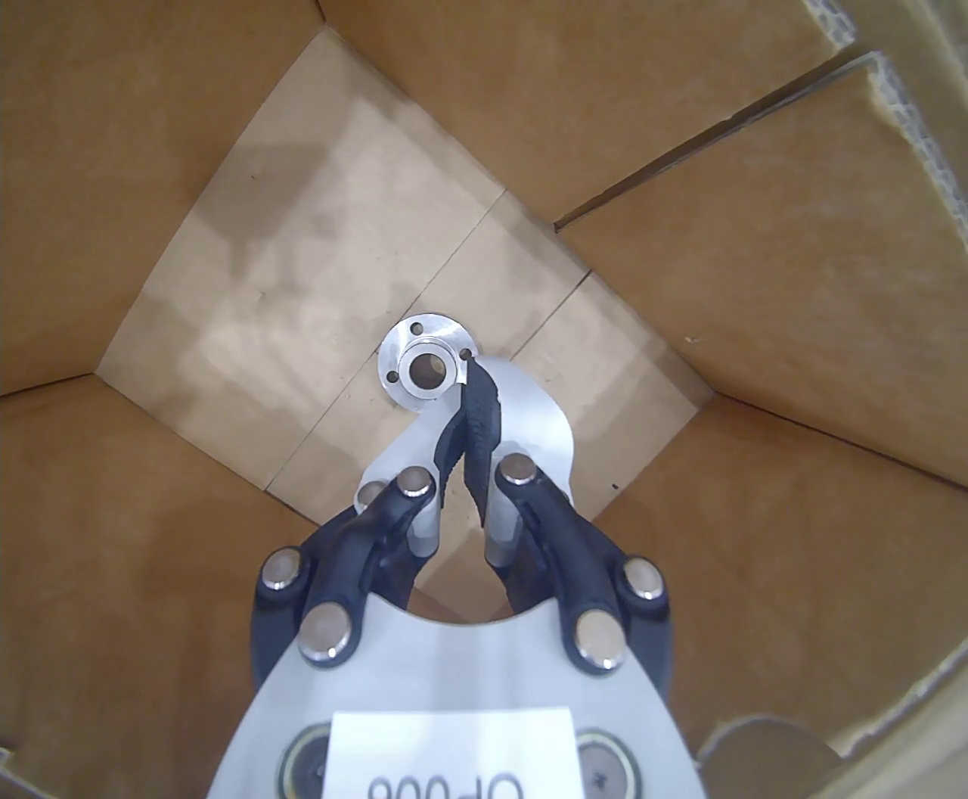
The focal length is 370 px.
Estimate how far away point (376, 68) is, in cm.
16.2
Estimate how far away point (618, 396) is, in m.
0.214
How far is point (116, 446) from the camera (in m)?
0.168
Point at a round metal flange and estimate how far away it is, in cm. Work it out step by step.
Pixel: (425, 353)
Endpoints: (382, 384), (465, 330)
Apparent size = sqrt((465 - 382)^2 + (384 - 330)^2) = 99 px
Real size: about 5.3 cm
Distance = focal length * real size / apparent size = 370 * 5.3 / 99 = 19.8 cm
